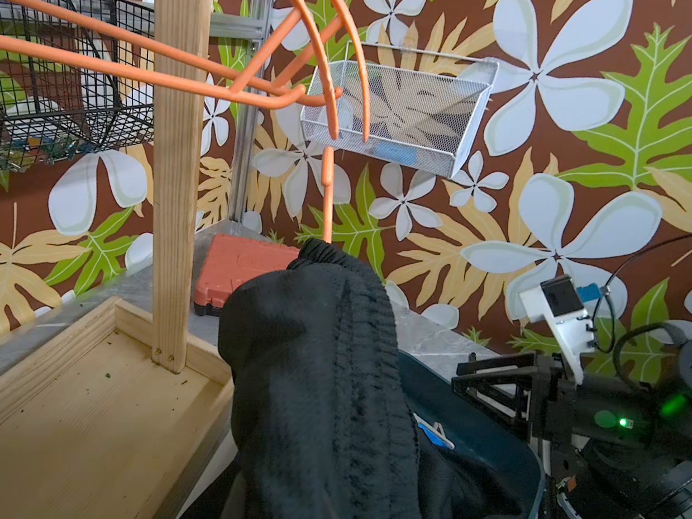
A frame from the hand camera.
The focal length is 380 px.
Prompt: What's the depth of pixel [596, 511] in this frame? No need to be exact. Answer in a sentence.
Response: Pixel [596, 511] appears at a camera distance of 49 centimetres.

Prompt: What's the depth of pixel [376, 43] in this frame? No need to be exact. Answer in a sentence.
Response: Pixel [376, 43] appears at a camera distance of 71 centimetres.

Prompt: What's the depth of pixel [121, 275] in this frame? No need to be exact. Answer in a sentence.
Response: Pixel [121, 275] appears at a camera distance of 64 centimetres.

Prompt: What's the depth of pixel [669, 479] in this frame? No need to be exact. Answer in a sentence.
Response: Pixel [669, 479] appears at a camera distance of 43 centimetres.

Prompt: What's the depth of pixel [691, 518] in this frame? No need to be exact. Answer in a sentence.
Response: Pixel [691, 518] appears at a camera distance of 60 centimetres.

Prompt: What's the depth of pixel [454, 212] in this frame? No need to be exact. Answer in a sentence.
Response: Pixel [454, 212] appears at a camera distance of 77 centimetres.

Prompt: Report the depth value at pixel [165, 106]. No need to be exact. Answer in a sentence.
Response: Along the camera's viewing axis, pixel [165, 106] is 34 centimetres out.

